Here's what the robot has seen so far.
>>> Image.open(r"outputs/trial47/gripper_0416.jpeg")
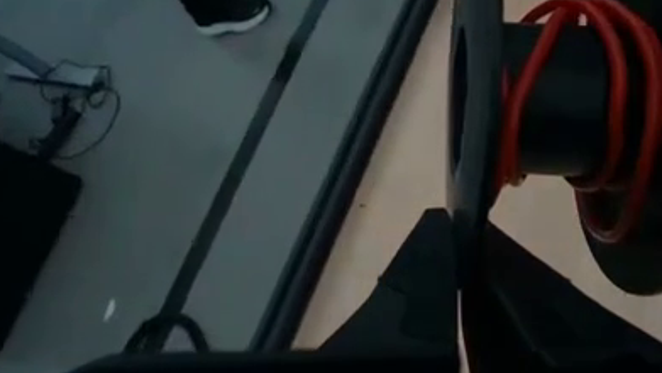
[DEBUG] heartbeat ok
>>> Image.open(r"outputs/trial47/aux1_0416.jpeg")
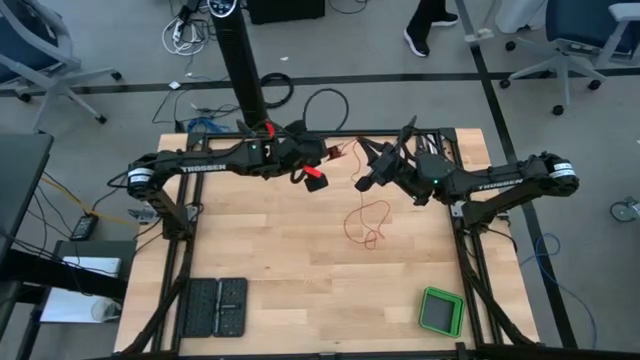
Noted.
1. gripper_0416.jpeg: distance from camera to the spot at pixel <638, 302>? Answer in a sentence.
It's about 0.29 metres away.
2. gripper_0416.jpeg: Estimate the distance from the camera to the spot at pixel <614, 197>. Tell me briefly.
About 0.11 metres from the camera.
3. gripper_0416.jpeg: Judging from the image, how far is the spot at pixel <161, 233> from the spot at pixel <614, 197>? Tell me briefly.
Approximately 1.72 metres.
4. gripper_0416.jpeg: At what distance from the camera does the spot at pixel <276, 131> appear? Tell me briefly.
About 1.64 metres.
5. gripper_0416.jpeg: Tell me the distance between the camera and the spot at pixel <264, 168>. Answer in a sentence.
That's 1.60 metres.
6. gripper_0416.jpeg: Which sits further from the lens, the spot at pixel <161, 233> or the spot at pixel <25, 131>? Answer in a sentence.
My answer is the spot at pixel <25, 131>.
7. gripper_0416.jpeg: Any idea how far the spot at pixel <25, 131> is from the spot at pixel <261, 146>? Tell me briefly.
About 1.27 metres.
